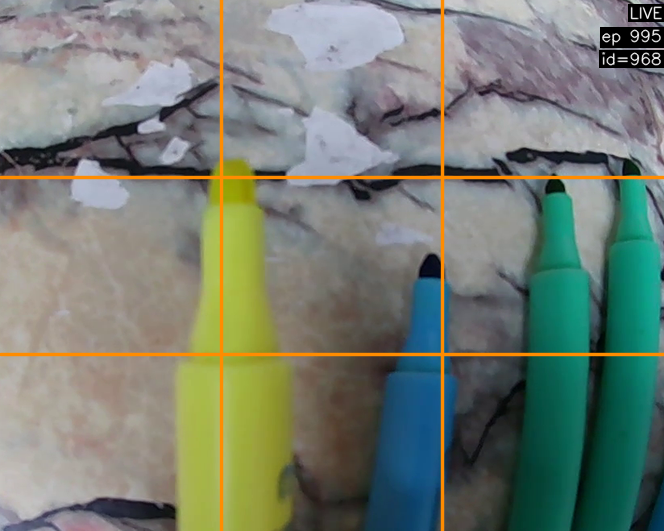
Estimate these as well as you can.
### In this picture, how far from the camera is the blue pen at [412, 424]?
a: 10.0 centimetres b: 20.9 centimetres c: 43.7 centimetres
a

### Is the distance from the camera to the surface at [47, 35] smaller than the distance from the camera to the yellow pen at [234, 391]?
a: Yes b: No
b

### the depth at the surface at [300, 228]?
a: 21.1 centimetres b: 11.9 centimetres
b

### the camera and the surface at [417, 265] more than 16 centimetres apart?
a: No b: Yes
a

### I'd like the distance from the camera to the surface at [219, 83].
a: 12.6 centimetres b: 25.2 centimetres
a

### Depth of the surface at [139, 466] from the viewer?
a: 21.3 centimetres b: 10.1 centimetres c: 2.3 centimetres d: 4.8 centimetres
b

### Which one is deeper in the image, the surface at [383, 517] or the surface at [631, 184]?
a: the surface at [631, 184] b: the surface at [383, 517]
a

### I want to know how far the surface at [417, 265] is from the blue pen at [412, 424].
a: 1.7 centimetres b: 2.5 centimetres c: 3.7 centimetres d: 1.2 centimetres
c

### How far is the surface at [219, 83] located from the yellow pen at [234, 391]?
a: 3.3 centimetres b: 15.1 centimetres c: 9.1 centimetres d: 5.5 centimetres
c

